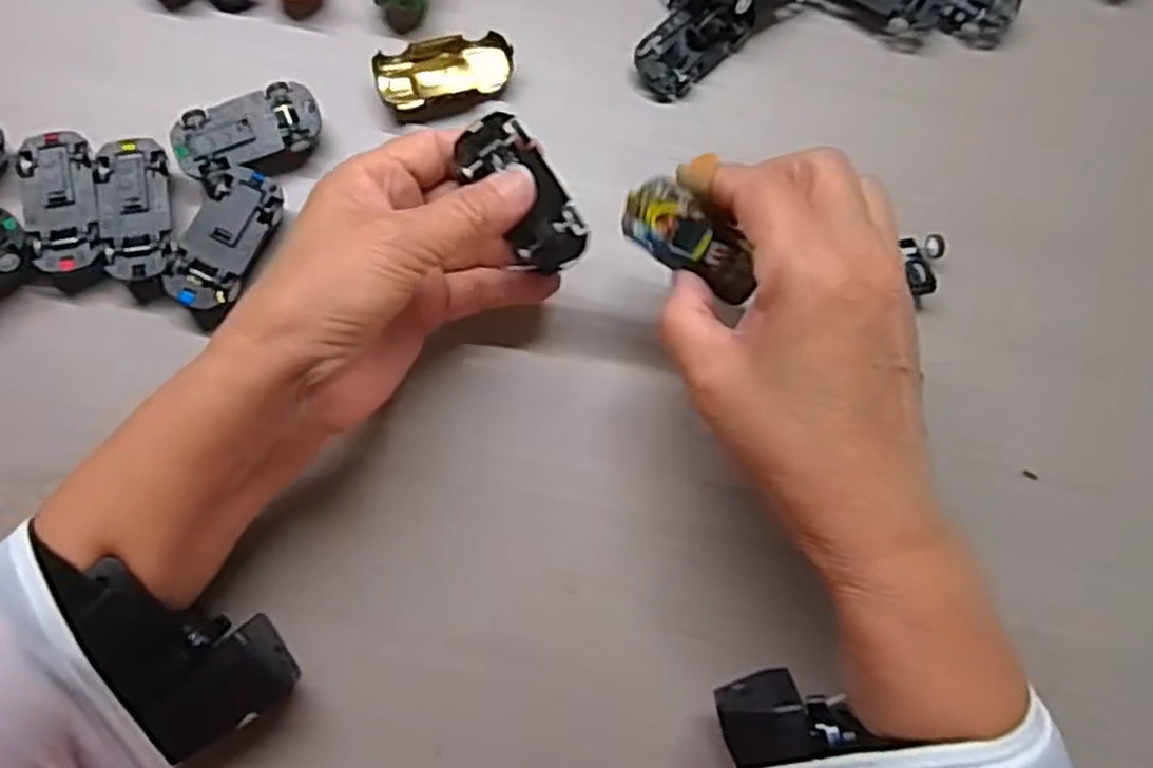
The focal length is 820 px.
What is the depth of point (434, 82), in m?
0.380
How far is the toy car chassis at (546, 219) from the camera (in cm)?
32.1
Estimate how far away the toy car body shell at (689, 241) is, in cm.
31.6
